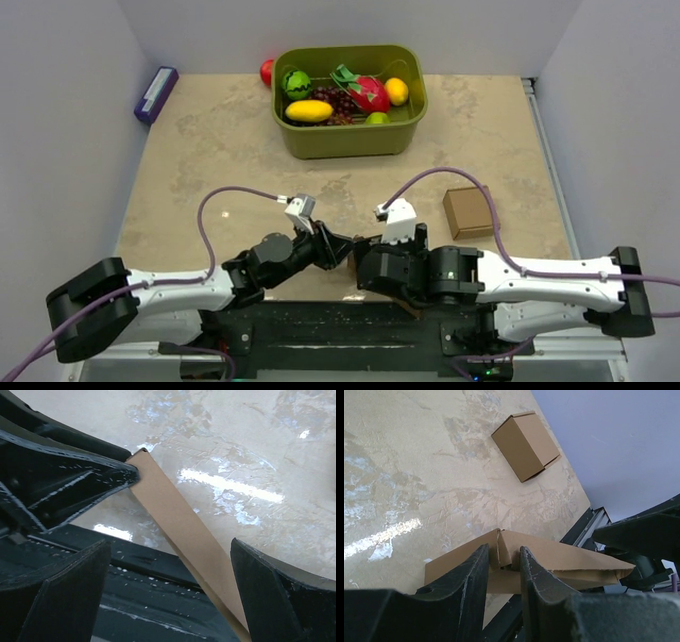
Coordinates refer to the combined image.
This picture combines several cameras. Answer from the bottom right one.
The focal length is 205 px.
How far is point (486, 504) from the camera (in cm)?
32.9
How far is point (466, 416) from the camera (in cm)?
36.9
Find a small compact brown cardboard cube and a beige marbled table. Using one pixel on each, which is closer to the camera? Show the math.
Small compact brown cardboard cube: pixel (525, 445), depth ≈ 37.3 cm
Beige marbled table: pixel (406, 469), depth ≈ 25.6 cm
Compare the depths: 25.6 < 37.3
Answer: beige marbled table
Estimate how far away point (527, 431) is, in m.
0.378
